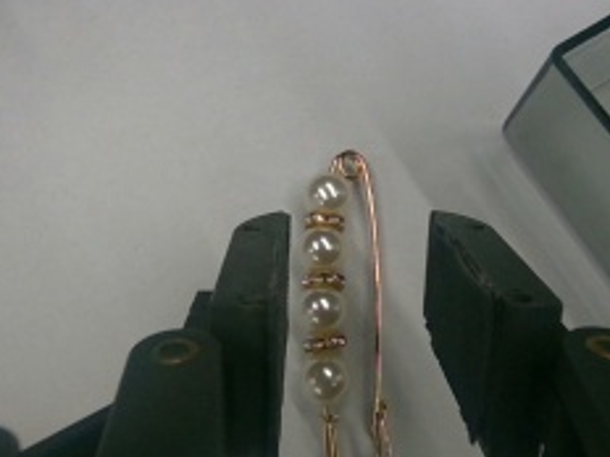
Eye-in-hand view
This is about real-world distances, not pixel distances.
From the spot at (182, 64) to the spot at (471, 61) it is 3 in.
The distance from the camera to the spot at (172, 279) comes out to 6 in.
The z-distance from the camera to the spot at (93, 182) is 6 in.
The spot at (17, 242) lies at roughly 6 in from the camera.
The distance from the camera to the spot at (164, 64) comes out to 6 in.
Seen from the camera, the spot at (169, 284) lies at a depth of 6 in.
